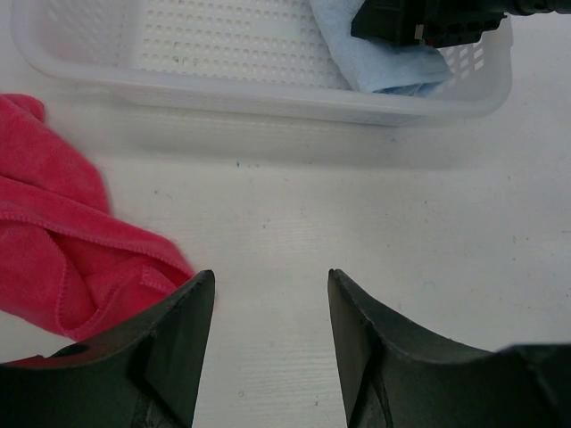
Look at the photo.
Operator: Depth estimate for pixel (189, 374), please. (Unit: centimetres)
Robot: 10.7 centimetres
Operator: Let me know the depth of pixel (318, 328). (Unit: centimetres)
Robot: 30.8 centimetres
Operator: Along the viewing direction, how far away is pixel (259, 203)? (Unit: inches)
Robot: 12.6 inches
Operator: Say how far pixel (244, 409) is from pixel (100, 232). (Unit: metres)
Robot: 0.185 metres
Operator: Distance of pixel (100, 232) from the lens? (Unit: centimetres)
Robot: 26.9 centimetres
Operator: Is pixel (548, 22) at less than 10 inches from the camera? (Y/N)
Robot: N
